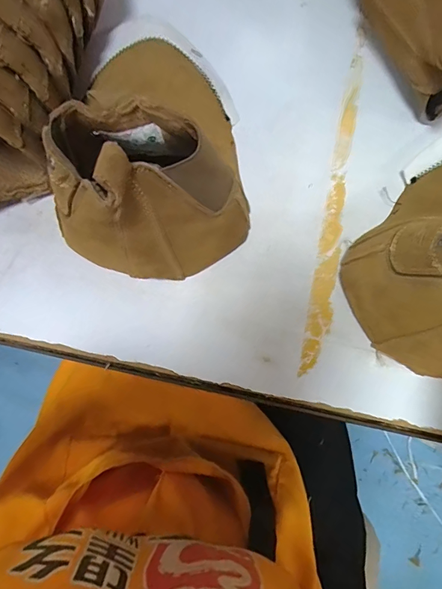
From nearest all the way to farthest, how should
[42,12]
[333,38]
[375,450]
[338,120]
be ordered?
[42,12] < [338,120] < [333,38] < [375,450]

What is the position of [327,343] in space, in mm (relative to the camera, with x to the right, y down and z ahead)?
(88, 41, 326)

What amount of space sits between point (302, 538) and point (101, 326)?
28.8 centimetres

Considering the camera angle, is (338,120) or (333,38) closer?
(338,120)

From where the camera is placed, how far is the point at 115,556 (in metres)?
0.271

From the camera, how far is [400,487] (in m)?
1.023

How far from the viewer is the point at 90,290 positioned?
1.097ft

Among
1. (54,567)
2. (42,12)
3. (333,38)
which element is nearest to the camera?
(54,567)

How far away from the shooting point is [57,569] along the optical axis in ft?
0.825

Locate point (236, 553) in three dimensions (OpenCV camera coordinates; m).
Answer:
(0.011, 0.187, 0.284)

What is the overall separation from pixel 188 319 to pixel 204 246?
0.063 metres

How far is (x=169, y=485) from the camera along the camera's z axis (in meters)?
0.375

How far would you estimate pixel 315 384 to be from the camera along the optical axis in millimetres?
317

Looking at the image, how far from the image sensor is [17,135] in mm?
288

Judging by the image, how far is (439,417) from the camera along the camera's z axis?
311mm

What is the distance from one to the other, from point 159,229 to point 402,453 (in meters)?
1.044

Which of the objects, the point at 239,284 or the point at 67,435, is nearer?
the point at 239,284

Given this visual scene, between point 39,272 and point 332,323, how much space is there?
253 millimetres

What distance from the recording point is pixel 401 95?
0.395 metres

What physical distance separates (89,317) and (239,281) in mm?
130

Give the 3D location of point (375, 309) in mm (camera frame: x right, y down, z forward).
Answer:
(116, 11, 296)

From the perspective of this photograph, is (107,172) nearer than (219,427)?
Yes

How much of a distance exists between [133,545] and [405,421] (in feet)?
0.744
